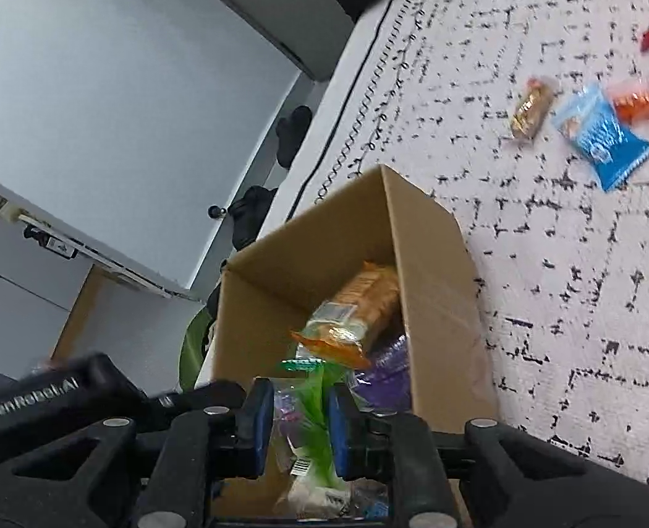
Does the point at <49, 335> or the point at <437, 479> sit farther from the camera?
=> point at <49, 335>
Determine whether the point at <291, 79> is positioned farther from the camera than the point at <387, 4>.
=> yes
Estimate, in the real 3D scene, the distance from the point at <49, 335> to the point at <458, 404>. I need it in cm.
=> 248.5
